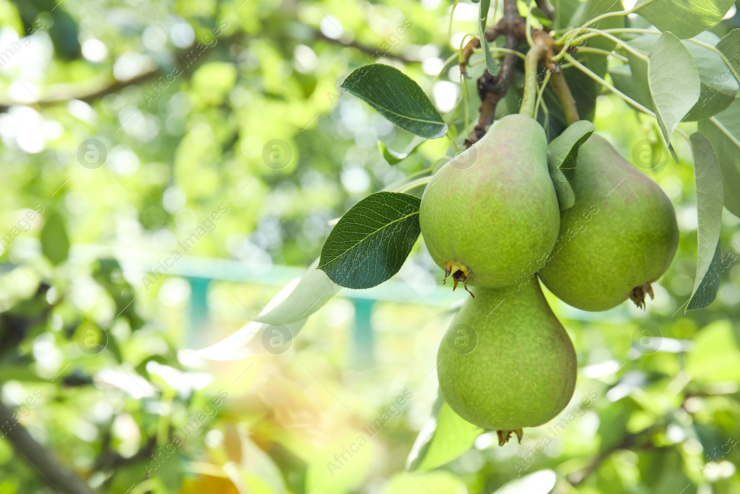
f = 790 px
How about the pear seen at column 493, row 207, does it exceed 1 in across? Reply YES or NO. YES
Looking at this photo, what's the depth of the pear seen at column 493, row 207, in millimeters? 348 mm
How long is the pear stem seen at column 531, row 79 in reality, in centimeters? 3.6 cm
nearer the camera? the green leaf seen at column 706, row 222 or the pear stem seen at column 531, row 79 the green leaf
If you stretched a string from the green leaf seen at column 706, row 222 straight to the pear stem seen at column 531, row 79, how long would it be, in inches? 4.5 in
